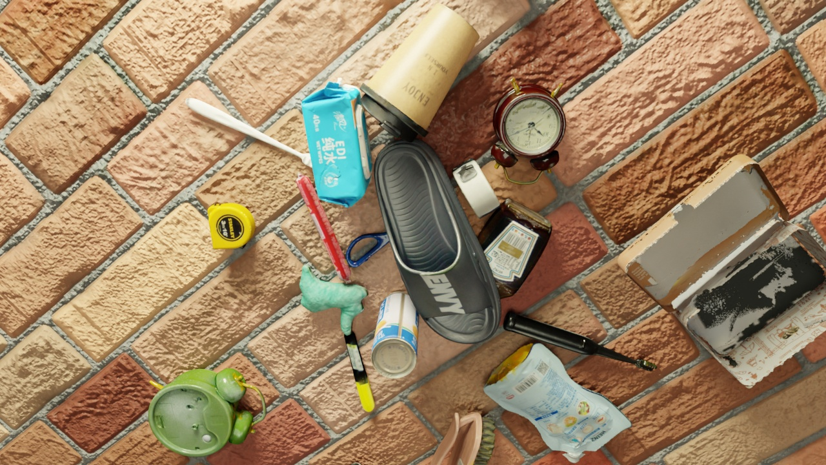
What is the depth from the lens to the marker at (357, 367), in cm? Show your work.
Edge pixels: (349, 334), (370, 412)
Actual size across the view ≈ 11.2 cm
Apparent size = √((370 - 349)² + (412 - 334)²) = 81 px
Focal length ≈ 590 px
Distance = focal length · actual size / apparent size = 590 · 11.2 / 81 = 81.6 cm
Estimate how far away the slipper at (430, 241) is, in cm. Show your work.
Edge pixels: (394, 143), (474, 343)
Actual size across the view ≈ 25.7 cm
Apparent size = √((474 - 394)² + (343 - 143)²) = 215 px
Distance = focal length · actual size / apparent size = 590 · 25.7 / 215 = 70.5 cm
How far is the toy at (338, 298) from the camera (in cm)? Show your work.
Edge pixels: (299, 284), (363, 309)
Actual size across the view ≈ 9.1 cm
Apparent size = √((363 - 299)² + (309 - 284)²) = 69 px
Distance = focal length · actual size / apparent size = 590 · 9.1 / 69 = 77.8 cm
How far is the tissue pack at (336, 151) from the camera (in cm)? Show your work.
Edge pixels: (328, 82), (349, 206)
Actual size across the view ≈ 14.6 cm
Apparent size = √((349 - 328)² + (206 - 82)²) = 126 px
Distance = focal length · actual size / apparent size = 590 · 14.6 / 126 = 68.4 cm
